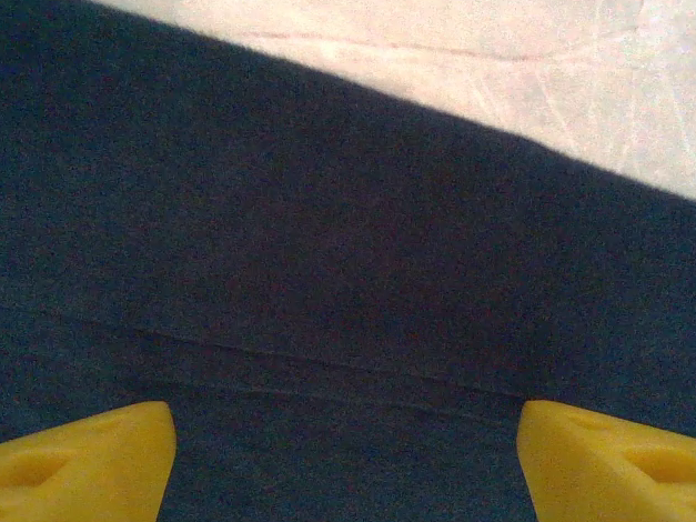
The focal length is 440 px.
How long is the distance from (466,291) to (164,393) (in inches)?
2.97

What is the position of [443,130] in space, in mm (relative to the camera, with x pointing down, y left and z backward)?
(-27, -20, -90)

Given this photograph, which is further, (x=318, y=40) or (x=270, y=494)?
(x=270, y=494)

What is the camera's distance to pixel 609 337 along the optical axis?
10.2 cm

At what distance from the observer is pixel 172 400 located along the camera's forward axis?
0.343ft

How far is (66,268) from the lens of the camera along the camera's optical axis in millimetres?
95

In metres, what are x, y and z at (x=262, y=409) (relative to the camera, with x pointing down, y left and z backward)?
(0.036, 0.021, -0.105)

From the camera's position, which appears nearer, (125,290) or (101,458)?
(101,458)

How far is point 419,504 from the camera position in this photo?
11.3cm

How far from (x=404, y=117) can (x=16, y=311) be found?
97 mm

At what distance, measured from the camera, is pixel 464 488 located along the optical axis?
4.40 inches

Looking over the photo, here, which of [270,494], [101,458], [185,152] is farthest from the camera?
[270,494]

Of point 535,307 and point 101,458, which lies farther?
point 535,307

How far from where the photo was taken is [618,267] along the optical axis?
0.322 feet

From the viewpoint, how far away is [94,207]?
92 mm

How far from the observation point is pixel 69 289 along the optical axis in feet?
0.32

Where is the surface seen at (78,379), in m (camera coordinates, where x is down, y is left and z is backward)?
(0.028, 0.065, -0.102)

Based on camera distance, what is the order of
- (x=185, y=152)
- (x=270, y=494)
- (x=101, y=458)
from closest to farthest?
(x=101, y=458), (x=185, y=152), (x=270, y=494)

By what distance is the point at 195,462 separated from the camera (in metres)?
0.11

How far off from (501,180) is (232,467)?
0.310 ft

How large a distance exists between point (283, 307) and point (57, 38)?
7.0 cm
